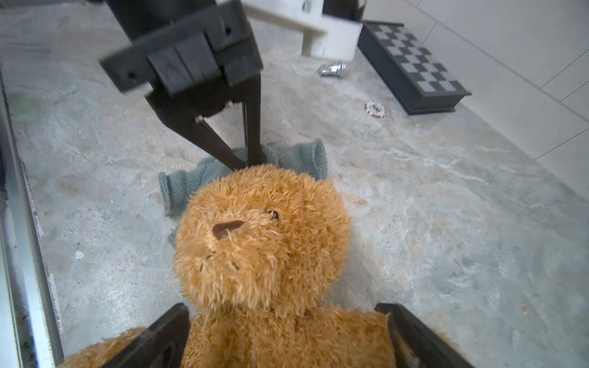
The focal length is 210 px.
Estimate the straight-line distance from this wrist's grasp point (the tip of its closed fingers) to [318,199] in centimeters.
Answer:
6.4

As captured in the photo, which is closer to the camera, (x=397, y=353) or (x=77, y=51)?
(x=397, y=353)

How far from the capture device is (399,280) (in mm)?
240

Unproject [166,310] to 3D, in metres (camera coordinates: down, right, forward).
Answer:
(0.095, -0.107, 0.188)

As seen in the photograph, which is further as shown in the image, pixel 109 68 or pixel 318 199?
pixel 318 199

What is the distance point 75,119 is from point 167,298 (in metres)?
0.253

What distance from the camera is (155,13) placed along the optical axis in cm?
9.8

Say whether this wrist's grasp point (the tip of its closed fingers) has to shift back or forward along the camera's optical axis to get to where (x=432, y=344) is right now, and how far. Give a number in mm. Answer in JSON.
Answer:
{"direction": "back", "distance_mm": 27}

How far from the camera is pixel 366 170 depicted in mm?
311

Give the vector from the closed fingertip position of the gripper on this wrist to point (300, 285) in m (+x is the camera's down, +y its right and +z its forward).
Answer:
(-0.008, 0.010, 0.013)

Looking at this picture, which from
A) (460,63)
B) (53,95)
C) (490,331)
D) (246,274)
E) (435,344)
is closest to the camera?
(435,344)

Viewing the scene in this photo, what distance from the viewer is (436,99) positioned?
383 mm

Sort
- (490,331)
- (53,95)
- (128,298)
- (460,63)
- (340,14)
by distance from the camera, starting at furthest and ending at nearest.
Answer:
(460,63), (53,95), (490,331), (128,298), (340,14)

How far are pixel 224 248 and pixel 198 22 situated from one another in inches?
3.58

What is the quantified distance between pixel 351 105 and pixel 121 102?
0.363 metres

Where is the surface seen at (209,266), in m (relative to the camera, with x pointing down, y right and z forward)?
(0.029, -0.033, 0.093)

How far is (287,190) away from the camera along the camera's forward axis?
12.7 cm

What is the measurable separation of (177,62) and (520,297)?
0.417 m

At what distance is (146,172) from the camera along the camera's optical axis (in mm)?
248

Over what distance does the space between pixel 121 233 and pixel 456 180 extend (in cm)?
46.7

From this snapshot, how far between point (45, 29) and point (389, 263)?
612 millimetres

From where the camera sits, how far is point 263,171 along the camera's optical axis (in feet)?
0.450

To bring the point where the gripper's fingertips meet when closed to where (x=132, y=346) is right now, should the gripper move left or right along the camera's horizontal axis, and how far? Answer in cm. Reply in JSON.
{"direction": "left", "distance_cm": 4.9}

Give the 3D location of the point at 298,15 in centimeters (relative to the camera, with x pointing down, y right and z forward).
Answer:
(-9.8, 0.9, 11.8)

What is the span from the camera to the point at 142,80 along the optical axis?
0.092m

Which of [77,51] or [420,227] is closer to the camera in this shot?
[420,227]

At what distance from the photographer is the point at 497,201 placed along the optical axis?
330 mm
